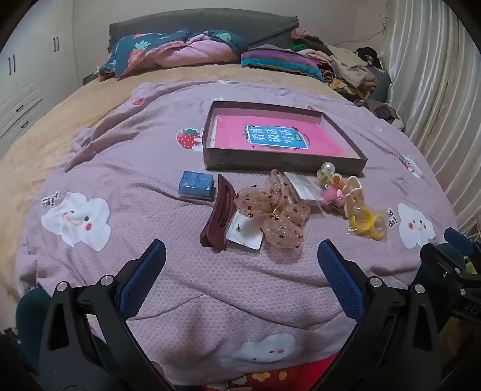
> Jaw opening for the blue box at (196, 185) (centimetres)? No need to be exact. Say it as you would aloud.
four centimetres
> Estimate depth: the lilac blanket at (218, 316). Answer in centimetres. No need to be exact. Say it as you would aloud.
fifteen centimetres
> Estimate how far the blue box at (196, 185) lies from the dark red clip at (212, 235) in the physical scene. Answer in centimetres. No need to be exact. Say it as you would aloud.
seven centimetres
> Would you say the dark red clip or the blue box at (196, 185) is farther from the camera?
the blue box
